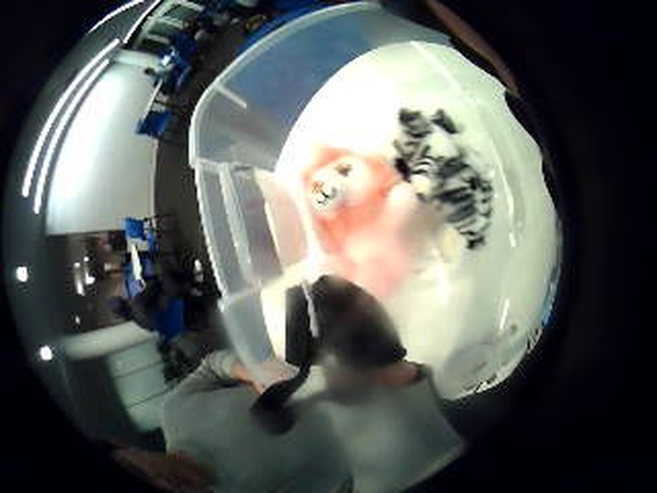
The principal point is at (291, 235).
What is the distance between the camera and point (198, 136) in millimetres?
150
